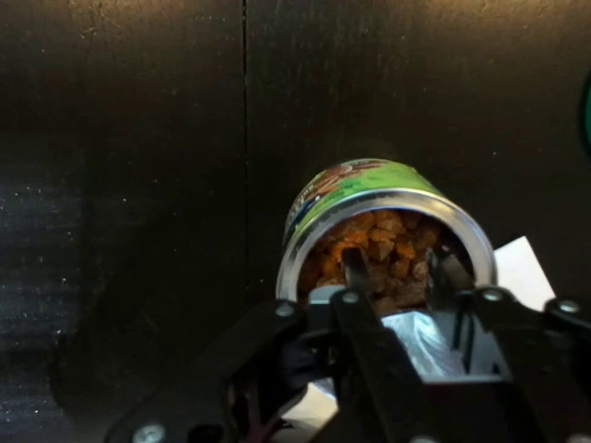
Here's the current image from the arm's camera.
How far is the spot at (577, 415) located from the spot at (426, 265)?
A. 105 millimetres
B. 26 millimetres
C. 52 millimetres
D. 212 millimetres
A. 105 millimetres
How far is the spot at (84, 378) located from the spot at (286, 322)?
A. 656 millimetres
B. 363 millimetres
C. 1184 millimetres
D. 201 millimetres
D. 201 millimetres
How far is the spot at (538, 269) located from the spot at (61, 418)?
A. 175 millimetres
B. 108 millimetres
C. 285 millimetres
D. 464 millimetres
C. 285 millimetres
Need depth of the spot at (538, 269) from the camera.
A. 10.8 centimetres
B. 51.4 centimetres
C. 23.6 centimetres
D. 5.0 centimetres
C. 23.6 centimetres
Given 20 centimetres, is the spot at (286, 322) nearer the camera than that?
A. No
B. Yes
B. Yes
